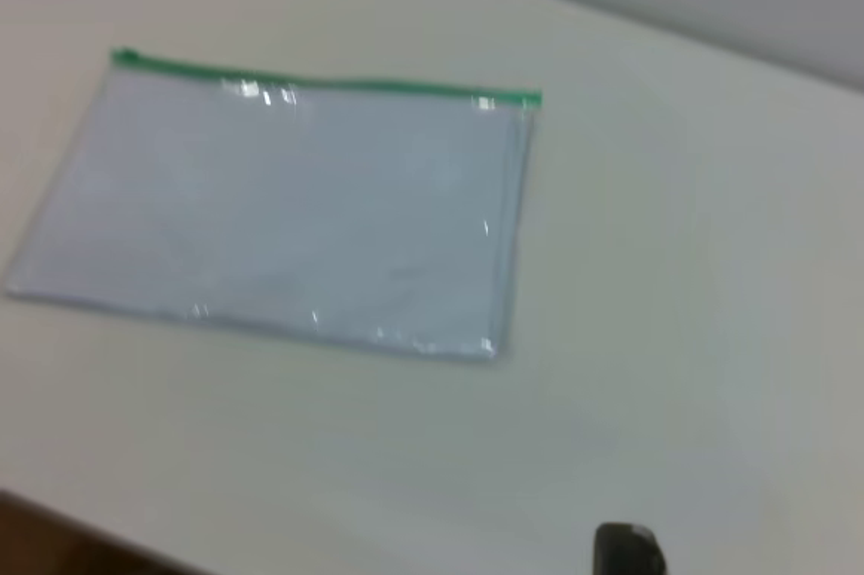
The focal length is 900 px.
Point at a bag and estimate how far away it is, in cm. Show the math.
Position in the image: (298, 198)
Opposite edges: (63, 167), (517, 229)
Apparent size = √((517 − 63)² + (229 − 167)²) = 458 px
True size ≈ 30.5 cm
Depth = focal length × true size ÷ apparent size = 900 × 30.5 ÷ 458 = 59.9 cm
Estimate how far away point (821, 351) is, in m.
0.587
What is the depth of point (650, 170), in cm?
66.0
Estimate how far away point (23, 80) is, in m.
0.647
